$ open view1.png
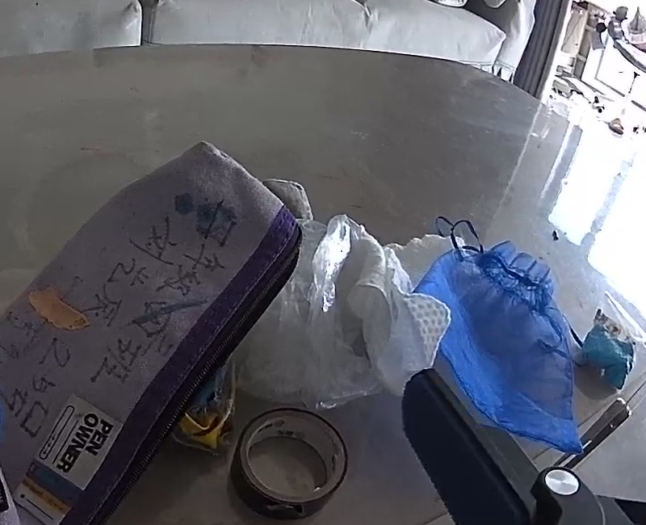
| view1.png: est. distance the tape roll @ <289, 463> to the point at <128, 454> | 3.2 in |
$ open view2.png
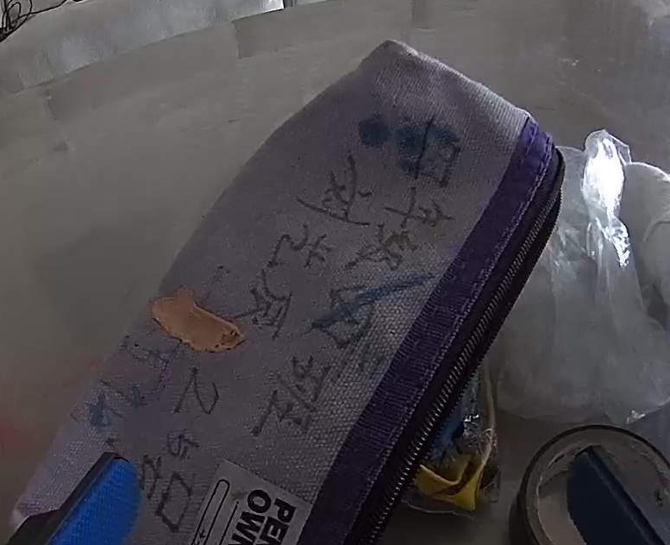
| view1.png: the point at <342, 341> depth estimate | 8.4 in |
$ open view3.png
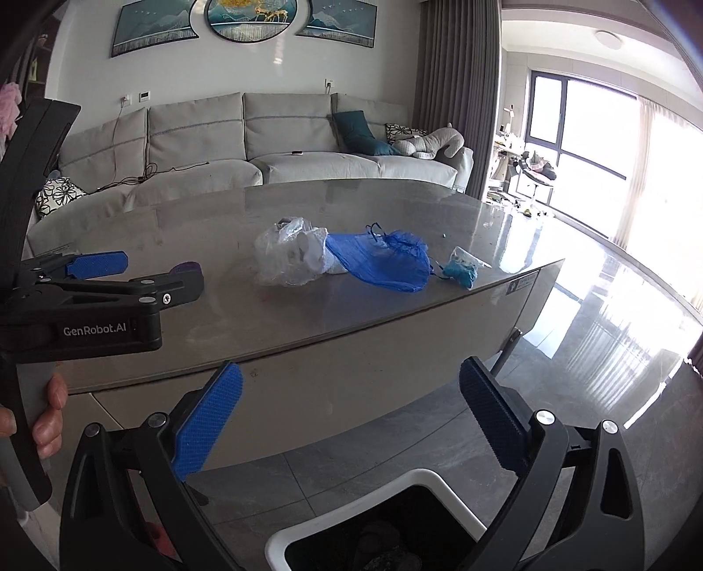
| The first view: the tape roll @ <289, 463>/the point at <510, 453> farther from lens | The tape roll @ <289, 463> |
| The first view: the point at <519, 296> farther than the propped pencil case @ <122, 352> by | 5.8 in |
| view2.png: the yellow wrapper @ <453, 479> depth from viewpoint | 4.7 in |
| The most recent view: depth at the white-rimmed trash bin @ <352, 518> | 7.8 in |
